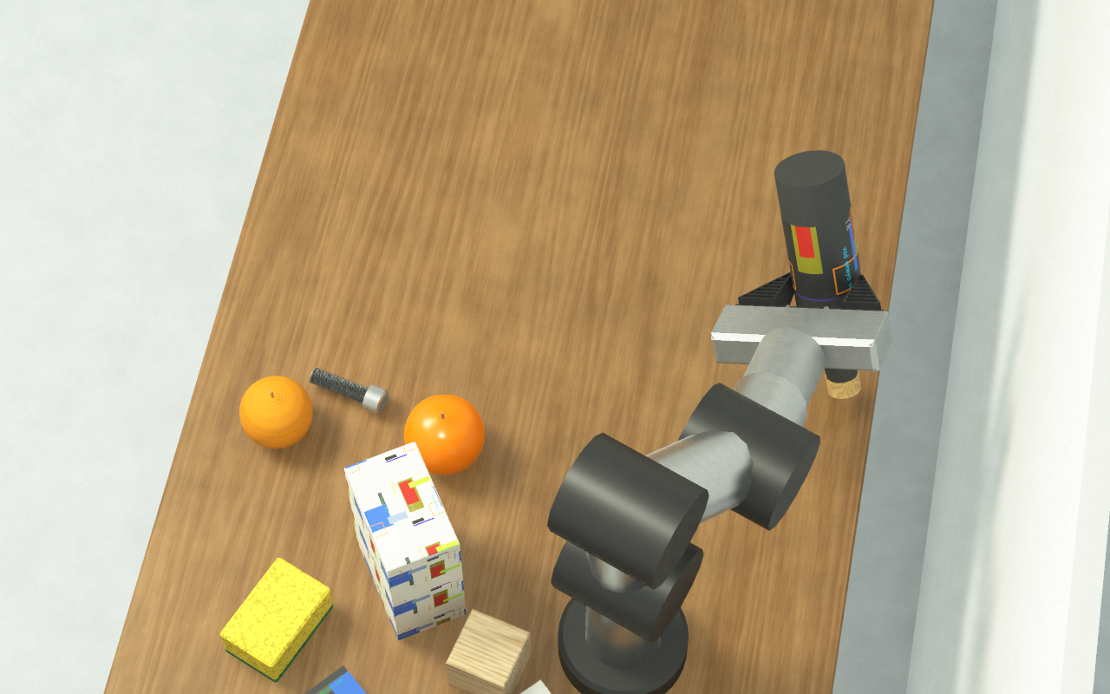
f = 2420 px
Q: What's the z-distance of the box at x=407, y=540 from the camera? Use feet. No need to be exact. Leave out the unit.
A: 6
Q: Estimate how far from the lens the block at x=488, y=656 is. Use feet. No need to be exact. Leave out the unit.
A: 7
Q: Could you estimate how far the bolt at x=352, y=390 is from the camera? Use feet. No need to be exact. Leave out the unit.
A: 7
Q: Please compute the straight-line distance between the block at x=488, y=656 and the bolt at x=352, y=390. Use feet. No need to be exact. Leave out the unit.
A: 1
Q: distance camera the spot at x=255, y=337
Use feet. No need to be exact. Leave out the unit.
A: 7
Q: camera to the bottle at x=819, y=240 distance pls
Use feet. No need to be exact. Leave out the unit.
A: 7
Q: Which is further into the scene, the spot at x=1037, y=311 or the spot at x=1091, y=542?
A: spot at x=1037, y=311
